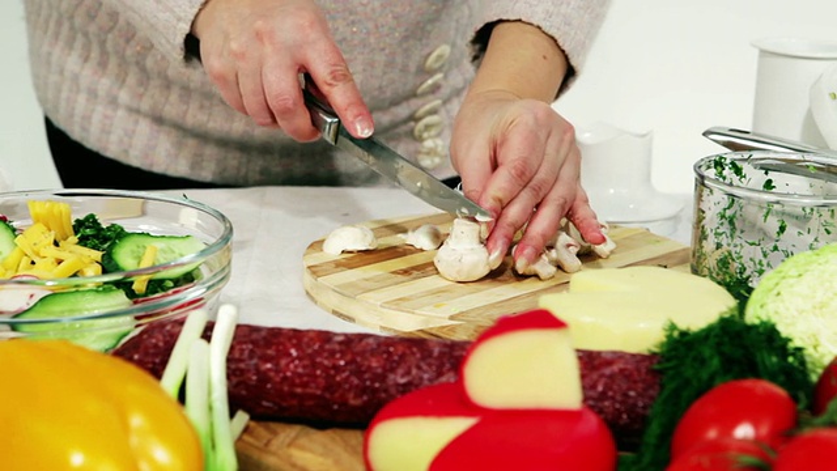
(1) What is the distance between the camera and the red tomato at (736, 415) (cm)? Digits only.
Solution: 81.9
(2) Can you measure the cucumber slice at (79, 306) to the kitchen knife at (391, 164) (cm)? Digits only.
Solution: 37.4
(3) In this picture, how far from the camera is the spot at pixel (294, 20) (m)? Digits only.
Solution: 1.245
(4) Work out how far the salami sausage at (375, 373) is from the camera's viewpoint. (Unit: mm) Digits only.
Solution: 937
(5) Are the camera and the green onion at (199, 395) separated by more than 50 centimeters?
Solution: yes
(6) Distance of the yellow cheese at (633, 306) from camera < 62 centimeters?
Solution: no
